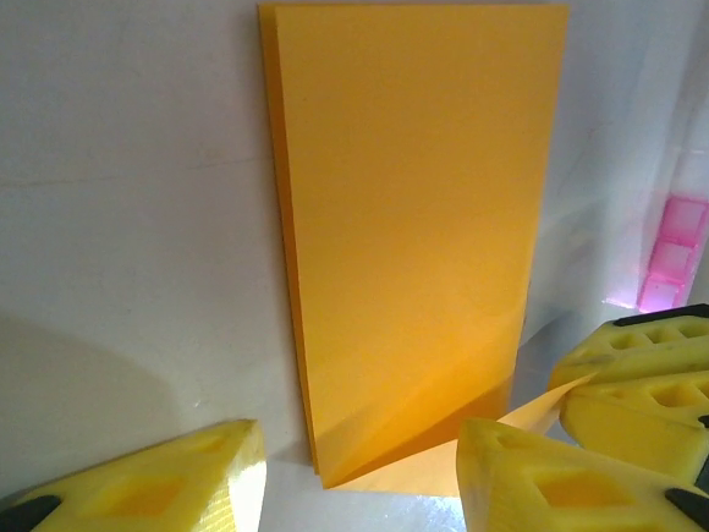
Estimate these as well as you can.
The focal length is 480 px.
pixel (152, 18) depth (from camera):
6.2 cm
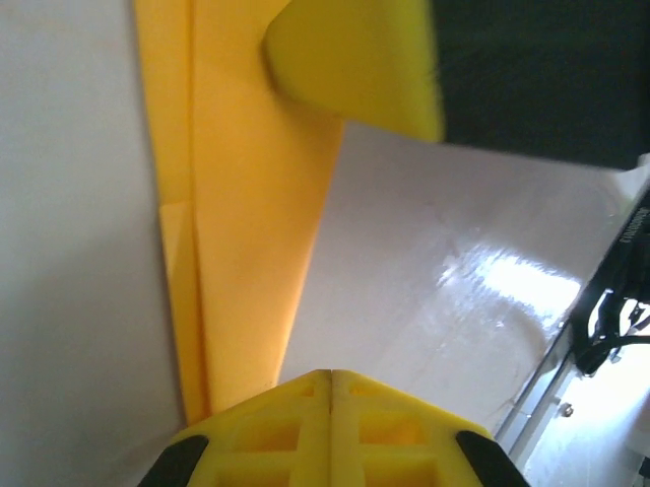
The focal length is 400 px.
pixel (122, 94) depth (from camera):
7.1 cm
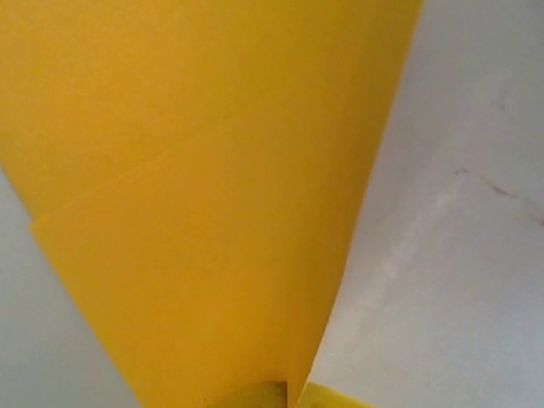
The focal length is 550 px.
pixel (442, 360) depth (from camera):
11.5 cm
